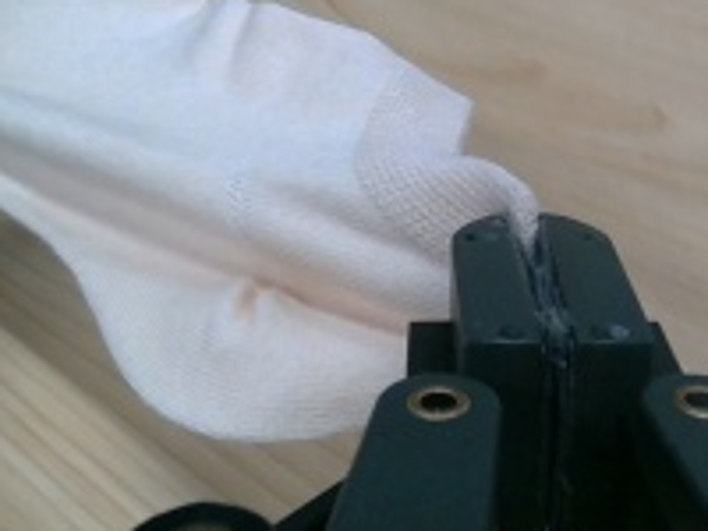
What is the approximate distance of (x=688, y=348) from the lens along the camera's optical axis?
0.168m

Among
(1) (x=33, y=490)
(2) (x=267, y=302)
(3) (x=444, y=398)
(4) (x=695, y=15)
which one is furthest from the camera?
(4) (x=695, y=15)

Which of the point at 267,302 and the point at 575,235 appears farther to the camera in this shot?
the point at 267,302

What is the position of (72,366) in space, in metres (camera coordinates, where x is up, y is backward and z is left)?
(-0.026, -0.210, 0.071)

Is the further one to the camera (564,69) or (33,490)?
(564,69)

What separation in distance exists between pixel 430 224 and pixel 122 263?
0.067m

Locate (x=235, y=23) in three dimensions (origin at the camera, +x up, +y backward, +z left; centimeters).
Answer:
(5.4, -17.5, 2.6)

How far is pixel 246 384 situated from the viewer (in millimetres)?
139

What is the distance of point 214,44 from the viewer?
0.172 m

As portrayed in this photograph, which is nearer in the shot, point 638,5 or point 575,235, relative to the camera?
point 575,235

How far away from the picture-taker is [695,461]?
61 mm

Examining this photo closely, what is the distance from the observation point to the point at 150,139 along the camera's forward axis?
0.501 feet

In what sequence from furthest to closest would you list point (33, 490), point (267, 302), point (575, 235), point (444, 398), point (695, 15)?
point (695, 15) > point (33, 490) > point (267, 302) > point (575, 235) > point (444, 398)

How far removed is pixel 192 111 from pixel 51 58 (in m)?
0.038

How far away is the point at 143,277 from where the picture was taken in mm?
157

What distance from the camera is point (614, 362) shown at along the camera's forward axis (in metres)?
0.074

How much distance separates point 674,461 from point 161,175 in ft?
0.358

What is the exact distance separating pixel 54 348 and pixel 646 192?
16.1cm

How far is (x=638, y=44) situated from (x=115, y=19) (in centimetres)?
15.0

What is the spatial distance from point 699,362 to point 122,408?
0.138m

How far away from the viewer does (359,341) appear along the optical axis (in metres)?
0.141

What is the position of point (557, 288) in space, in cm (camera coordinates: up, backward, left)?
(-0.3, -8.8, -2.4)

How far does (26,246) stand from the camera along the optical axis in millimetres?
240
